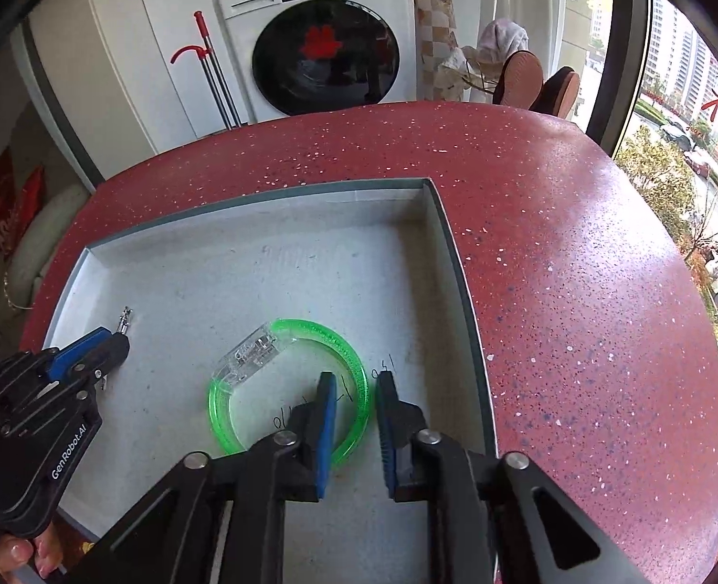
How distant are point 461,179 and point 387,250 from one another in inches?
3.95

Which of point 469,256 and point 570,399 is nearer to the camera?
point 570,399

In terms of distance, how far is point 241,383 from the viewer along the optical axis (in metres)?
0.133

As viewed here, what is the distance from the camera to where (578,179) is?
211 mm

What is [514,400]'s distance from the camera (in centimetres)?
12.2

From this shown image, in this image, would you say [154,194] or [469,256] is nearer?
[469,256]

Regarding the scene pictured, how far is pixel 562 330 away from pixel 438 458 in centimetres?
12.0

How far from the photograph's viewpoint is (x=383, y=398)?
0.331 feet

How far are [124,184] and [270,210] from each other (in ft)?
1.071

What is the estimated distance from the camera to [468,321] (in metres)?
0.111

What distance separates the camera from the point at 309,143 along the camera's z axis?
10.39 inches

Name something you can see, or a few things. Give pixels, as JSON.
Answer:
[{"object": "green translucent bangle", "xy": [290, 393]}]

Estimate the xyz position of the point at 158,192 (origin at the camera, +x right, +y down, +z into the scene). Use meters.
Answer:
(-0.224, -0.116, 0.261)

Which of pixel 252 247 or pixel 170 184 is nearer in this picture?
pixel 252 247

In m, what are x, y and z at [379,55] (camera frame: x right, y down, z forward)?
(0.074, -0.799, 0.753)

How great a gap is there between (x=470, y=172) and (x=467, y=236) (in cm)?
7.7

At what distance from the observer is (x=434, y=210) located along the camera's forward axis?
5.86 inches

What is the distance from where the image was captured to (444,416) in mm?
116
